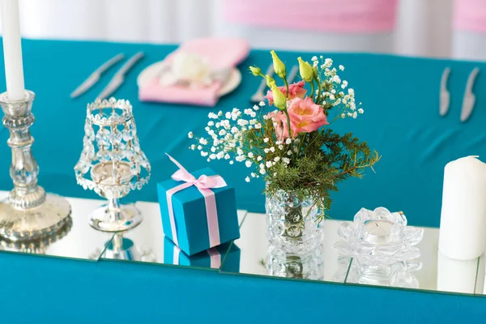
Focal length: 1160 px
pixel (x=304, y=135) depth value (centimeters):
139.2
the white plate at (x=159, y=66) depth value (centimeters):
207.6
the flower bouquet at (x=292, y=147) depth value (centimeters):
139.5
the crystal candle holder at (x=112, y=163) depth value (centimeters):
157.7
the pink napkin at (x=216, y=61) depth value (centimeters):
212.0
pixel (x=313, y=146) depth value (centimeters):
140.4
